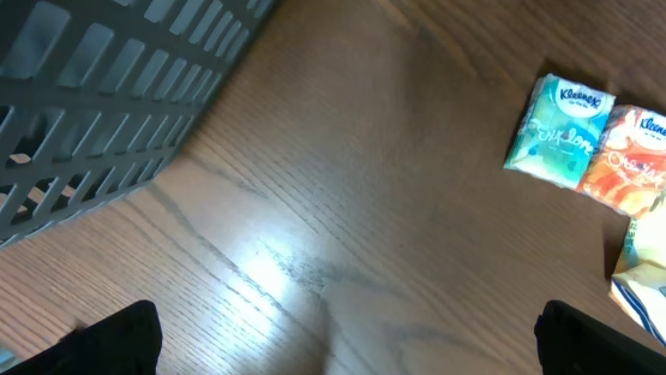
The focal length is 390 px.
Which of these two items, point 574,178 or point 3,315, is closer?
point 574,178

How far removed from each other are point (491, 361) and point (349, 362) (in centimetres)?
12.3

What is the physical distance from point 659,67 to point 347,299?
1.026ft

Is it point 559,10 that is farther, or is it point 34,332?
point 34,332

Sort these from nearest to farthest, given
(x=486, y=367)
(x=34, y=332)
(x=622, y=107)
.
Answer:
(x=622, y=107)
(x=486, y=367)
(x=34, y=332)

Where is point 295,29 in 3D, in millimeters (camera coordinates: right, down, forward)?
(-30, -129, 319)

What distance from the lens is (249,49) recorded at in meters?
0.325

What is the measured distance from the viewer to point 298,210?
0.335m

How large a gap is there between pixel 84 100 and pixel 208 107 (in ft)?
0.583

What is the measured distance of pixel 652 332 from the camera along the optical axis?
0.272m

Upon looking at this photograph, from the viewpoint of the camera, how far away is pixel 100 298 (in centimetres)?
36.1

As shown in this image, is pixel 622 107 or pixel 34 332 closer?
pixel 622 107

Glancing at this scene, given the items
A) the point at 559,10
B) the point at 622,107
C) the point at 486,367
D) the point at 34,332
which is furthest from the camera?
the point at 34,332

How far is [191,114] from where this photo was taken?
28.5cm

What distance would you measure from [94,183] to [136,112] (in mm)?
51

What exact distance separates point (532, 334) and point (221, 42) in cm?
33.2

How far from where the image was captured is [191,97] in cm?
26.1

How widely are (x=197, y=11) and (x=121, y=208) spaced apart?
0.225 meters

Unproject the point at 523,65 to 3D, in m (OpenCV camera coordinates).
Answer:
(0.152, -0.097, 0.304)

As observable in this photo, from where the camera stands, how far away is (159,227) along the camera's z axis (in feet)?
1.143

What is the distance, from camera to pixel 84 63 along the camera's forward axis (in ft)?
0.474

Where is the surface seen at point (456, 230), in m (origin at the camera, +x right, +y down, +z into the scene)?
(0.104, 0.036, 0.323)

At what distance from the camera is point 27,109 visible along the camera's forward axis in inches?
5.31
